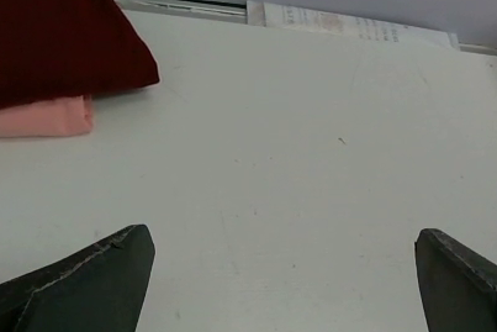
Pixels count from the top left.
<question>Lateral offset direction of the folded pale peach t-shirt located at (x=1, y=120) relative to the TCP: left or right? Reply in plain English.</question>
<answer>To reach the folded pale peach t-shirt located at (x=1, y=120), the hand has to go left.</answer>
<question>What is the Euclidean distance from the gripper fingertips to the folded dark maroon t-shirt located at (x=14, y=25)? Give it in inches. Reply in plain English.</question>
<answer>The straight-line distance between the gripper tips and the folded dark maroon t-shirt located at (x=14, y=25) is 16.2 inches.</answer>
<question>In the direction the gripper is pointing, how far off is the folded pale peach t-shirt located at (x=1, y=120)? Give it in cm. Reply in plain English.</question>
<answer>Along the gripper's pointing direction, the folded pale peach t-shirt located at (x=1, y=120) lies ahead of the fingertips by 22.3 centimeters.</answer>
